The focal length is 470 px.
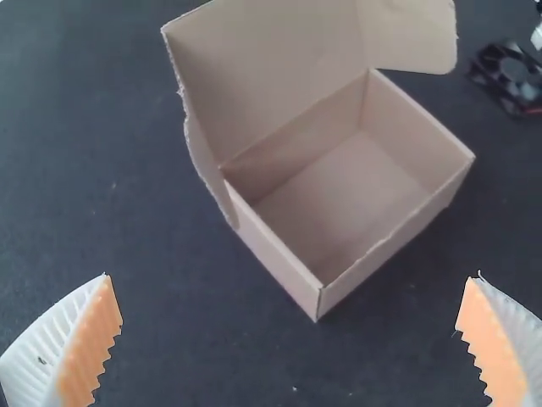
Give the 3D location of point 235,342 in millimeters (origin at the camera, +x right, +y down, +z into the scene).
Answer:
(-48, 111, 382)

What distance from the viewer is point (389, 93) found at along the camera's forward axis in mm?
395

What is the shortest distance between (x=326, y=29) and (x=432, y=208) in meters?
0.170

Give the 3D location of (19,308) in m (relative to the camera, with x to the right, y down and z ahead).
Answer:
(-0.280, 0.099, 0.392)

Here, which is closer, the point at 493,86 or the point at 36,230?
the point at 36,230

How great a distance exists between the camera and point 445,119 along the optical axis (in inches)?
19.30

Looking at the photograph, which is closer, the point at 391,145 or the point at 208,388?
the point at 208,388

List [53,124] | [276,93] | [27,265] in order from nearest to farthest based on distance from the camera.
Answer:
[276,93]
[27,265]
[53,124]

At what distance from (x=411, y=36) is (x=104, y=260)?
343 millimetres

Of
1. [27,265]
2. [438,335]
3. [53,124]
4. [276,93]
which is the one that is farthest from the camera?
[53,124]

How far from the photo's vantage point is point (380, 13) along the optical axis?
0.340 m

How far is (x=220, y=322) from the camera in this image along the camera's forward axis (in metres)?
0.390

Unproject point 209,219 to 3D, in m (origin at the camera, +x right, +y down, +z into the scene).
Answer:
(-0.078, 0.007, 0.437)

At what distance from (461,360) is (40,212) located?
0.452 meters

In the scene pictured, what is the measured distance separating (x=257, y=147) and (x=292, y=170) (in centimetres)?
7.3

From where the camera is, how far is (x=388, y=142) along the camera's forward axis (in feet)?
1.477

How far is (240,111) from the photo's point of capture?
13.35 inches

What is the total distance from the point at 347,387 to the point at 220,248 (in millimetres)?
169

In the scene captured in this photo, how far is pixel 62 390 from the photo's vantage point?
0.085 metres

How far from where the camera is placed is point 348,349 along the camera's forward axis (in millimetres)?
378

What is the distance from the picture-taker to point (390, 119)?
421 millimetres

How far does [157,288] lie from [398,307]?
0.217 metres
